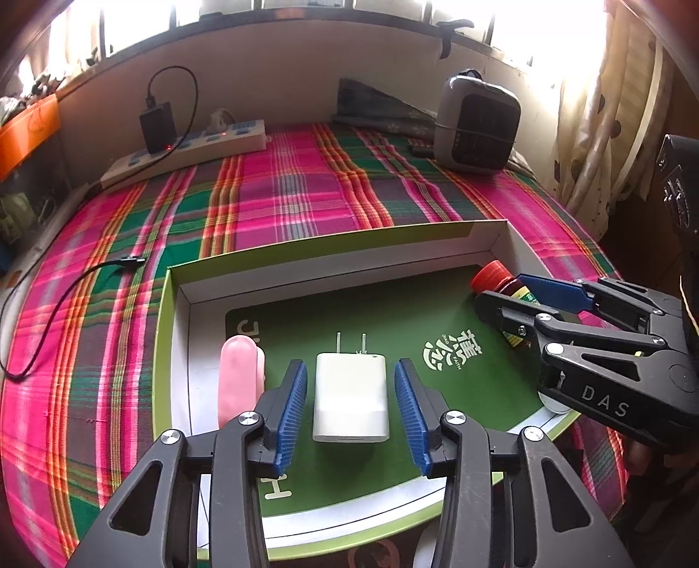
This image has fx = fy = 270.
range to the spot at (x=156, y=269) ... 0.169 meters.
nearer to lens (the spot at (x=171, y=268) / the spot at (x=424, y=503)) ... The spot at (x=424, y=503).
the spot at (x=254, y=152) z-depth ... 0.297 meters.
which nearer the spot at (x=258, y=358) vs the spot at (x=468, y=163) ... The spot at (x=258, y=358).
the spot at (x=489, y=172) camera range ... 0.305 meters.
